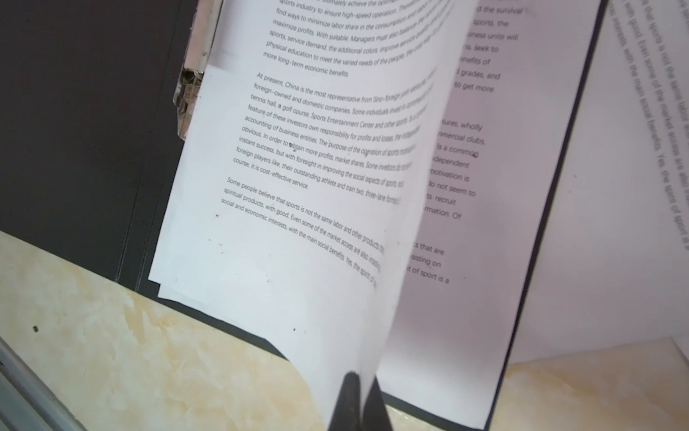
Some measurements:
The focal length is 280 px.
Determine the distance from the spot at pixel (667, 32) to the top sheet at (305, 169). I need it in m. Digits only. 0.186
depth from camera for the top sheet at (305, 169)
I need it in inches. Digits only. 6.8
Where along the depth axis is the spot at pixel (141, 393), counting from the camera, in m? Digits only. 0.201
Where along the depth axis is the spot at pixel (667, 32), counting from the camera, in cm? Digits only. 12.7
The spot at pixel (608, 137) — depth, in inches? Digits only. 5.2
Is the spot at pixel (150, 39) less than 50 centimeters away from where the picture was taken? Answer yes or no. yes
